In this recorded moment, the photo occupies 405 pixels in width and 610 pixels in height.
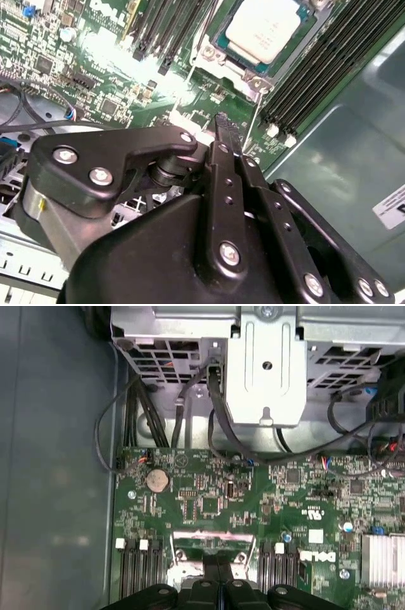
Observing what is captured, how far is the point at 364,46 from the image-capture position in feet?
0.628

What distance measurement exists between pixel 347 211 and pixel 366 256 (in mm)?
30

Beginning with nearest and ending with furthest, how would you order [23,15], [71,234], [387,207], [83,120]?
[71,234], [387,207], [23,15], [83,120]

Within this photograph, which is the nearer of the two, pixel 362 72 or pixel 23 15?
pixel 23 15

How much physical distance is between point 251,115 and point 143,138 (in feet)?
0.481

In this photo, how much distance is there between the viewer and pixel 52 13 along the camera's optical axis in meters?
0.180

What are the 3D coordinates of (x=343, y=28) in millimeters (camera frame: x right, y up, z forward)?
(106, 91, 185)

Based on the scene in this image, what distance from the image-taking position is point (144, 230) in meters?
0.065

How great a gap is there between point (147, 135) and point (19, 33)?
0.166 metres

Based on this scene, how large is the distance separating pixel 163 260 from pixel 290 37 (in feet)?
0.614

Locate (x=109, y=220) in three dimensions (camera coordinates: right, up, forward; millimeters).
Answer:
(-26, -20, 71)

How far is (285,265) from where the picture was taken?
0.228ft

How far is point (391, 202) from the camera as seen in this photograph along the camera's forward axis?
0.139 m

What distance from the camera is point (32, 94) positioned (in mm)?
222

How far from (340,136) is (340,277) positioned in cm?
13.6

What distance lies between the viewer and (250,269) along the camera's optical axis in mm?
70

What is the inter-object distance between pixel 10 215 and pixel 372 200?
10.06 inches

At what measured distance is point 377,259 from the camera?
131 mm

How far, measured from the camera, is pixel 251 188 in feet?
0.341

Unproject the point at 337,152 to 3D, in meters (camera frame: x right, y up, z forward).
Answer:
(0.104, -0.001, 0.191)

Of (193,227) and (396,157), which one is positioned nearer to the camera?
(193,227)

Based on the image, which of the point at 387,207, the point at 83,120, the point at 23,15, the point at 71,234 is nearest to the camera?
the point at 71,234

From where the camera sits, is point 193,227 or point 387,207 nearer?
point 193,227
